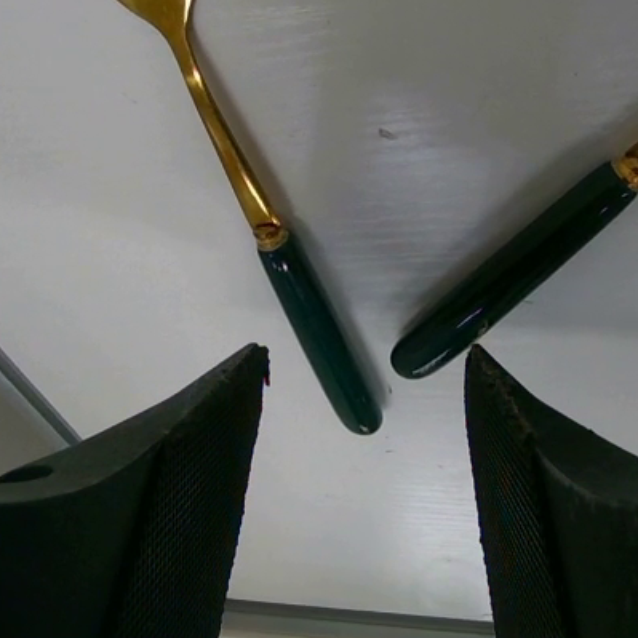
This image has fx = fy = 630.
Which way, right or left, should the green handle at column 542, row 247 be pushed, as seen from the camera, to bring it to the middle of the picture?
[A] left [B] right
[A] left
Which way should a virtual pan shift the view, left or right, so that the green handle drifts toward the centre?
[A] right [B] left
[A] right
